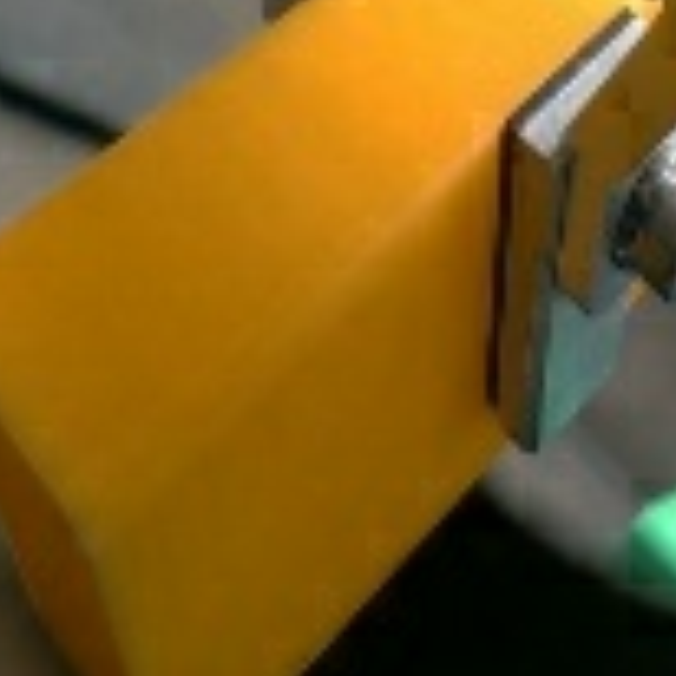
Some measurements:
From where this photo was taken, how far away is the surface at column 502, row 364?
~133 mm
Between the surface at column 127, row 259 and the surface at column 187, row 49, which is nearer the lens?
the surface at column 127, row 259
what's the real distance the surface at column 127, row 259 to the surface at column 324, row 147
~23 mm
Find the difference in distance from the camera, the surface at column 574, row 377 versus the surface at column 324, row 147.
~24 mm
